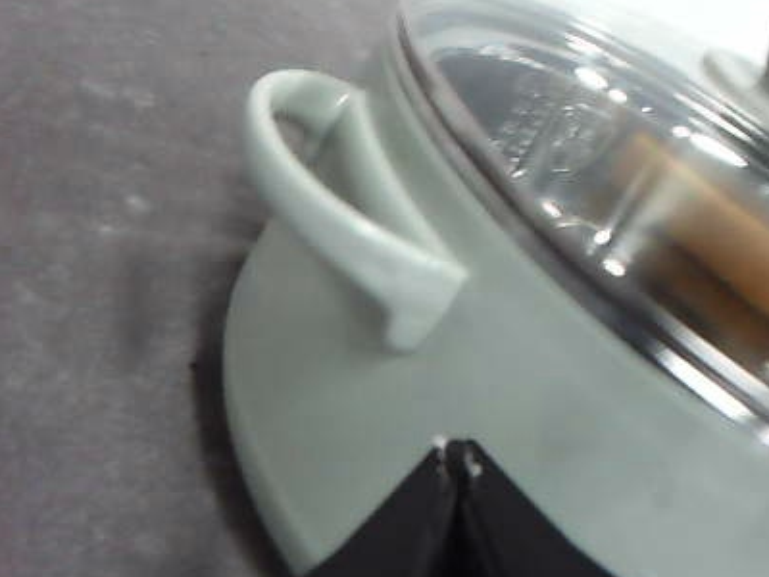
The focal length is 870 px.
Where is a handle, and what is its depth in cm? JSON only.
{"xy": [414, 281], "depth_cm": 17.9}
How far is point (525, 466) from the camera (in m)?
0.18
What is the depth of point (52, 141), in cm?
34.6
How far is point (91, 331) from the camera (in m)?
0.28
